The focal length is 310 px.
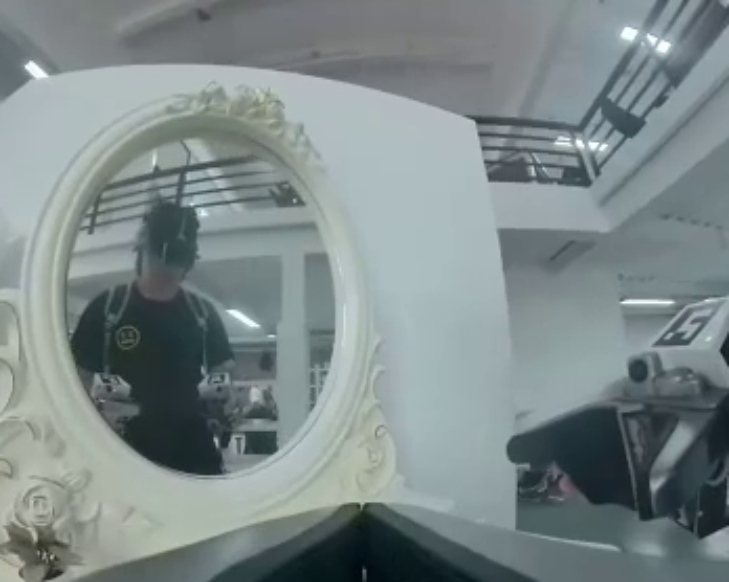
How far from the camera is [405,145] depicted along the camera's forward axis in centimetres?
109.8

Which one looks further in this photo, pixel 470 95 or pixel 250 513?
pixel 470 95

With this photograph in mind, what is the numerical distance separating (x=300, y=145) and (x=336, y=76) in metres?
4.845

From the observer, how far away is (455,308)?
920 mm

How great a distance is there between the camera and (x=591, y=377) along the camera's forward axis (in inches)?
141.87

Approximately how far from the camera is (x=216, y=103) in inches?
19.07

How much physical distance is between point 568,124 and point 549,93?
99.5 cm

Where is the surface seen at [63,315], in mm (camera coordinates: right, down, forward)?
(-353, 11, 287)

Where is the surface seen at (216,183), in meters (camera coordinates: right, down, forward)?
(-0.259, -0.200, 0.536)

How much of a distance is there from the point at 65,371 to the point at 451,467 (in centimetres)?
87.4

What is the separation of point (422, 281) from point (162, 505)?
82.1cm

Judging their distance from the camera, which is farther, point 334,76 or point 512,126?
point 334,76

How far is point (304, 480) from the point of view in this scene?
0.426m

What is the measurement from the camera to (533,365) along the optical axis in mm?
3644

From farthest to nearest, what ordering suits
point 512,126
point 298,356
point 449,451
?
point 512,126 > point 449,451 > point 298,356

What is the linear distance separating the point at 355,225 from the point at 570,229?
2.995m

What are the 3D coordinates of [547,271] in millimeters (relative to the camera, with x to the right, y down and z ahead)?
(2441, -334, 3983)

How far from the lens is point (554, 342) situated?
373.0 centimetres

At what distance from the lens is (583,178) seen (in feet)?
10.609

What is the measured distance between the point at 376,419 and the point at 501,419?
1.556 feet

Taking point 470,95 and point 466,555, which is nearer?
point 466,555

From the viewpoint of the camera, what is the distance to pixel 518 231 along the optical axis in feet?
9.539

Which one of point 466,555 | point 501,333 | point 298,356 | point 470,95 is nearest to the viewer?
point 466,555
